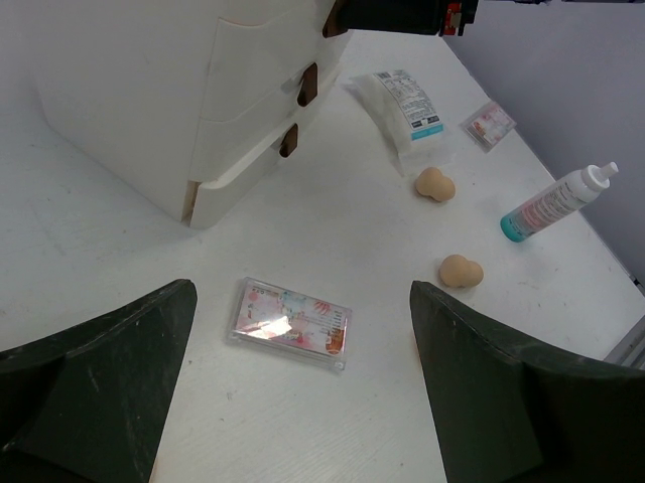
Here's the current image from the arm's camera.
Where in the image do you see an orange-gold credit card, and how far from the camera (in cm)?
I don't see any orange-gold credit card in this image.

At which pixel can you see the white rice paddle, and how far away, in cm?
No white rice paddle in view, so I can't say.

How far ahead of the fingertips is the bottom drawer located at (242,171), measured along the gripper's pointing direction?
The forward distance from the fingertips along the gripper's pointing direction to the bottom drawer located at (242,171) is 19.8 cm.

